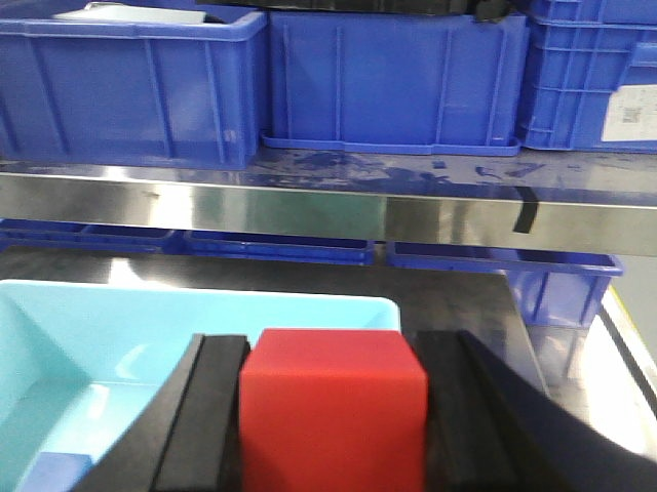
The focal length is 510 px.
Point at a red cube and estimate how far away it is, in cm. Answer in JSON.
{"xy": [334, 405], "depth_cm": 9.2}
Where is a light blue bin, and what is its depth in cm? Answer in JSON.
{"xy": [124, 339], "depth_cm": 42.6}
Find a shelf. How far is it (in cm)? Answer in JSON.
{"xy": [329, 210], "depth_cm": 56.0}
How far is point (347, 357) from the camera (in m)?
0.10
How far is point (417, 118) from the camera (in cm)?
69.3
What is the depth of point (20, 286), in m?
0.41
